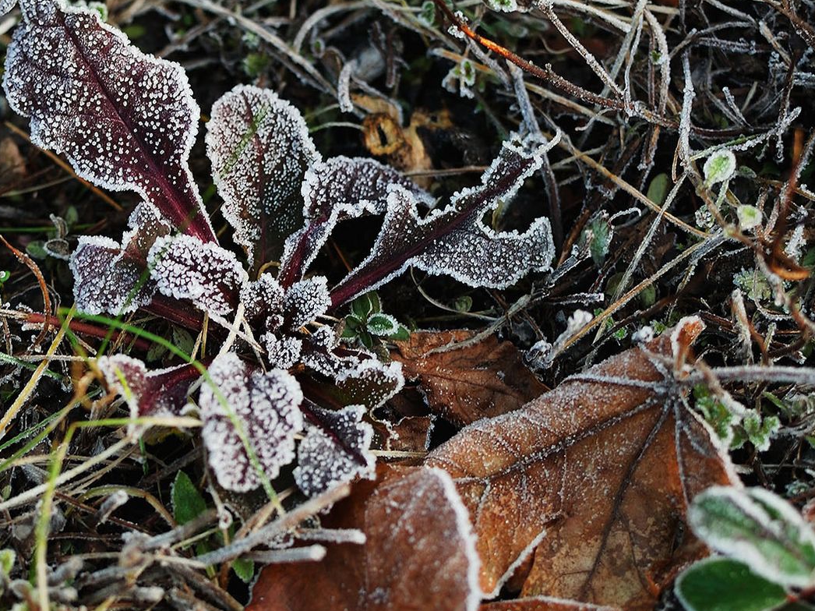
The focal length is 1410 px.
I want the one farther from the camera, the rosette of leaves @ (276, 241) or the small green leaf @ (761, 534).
The rosette of leaves is more distant.
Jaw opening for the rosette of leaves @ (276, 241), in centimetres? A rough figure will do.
Best guess: 12 cm.
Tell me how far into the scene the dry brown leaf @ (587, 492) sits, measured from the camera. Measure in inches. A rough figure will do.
The camera is 11 in from the dry brown leaf @ (587, 492).
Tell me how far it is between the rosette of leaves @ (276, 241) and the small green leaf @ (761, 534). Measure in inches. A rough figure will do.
It comes to 5 in.
